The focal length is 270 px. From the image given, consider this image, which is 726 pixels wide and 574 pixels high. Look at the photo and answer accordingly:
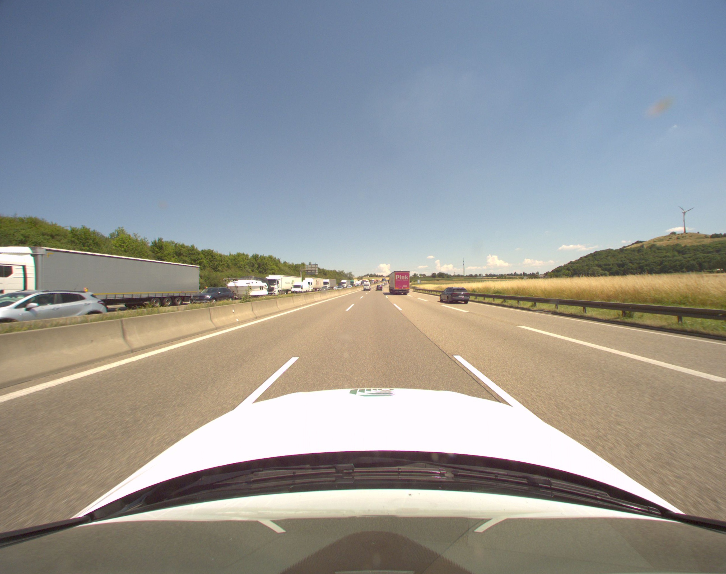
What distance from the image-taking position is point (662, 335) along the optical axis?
8185 millimetres

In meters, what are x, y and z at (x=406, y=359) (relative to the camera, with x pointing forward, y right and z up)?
(5.61, 0.79, -1.50)

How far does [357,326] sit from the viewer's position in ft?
33.7

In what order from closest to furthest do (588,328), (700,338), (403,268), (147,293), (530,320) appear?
(700,338), (588,328), (530,320), (147,293), (403,268)

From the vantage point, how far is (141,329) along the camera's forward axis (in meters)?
7.07

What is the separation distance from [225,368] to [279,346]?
75.9 inches

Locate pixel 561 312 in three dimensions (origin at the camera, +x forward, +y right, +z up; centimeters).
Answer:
(1408, 1003, -141)

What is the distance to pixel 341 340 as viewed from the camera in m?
7.68

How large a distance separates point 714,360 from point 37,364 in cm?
1280

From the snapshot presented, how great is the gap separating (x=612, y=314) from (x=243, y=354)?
14.7 m

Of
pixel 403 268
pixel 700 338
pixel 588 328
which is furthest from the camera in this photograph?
pixel 403 268

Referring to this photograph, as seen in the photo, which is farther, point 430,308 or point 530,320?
point 430,308

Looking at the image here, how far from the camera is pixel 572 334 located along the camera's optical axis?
8.47 meters

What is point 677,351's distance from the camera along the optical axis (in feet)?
20.5

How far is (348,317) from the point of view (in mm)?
13750

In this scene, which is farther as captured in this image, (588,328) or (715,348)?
(588,328)

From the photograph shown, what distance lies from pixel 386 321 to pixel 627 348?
7489 millimetres

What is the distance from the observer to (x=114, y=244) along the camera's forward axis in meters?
47.8

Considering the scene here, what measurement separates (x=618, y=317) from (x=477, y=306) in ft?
30.2

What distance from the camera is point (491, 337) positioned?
8.14 m

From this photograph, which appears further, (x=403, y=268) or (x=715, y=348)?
(x=403, y=268)

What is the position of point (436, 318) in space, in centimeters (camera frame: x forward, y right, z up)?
(1291, 324, -155)

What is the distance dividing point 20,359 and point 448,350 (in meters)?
8.04
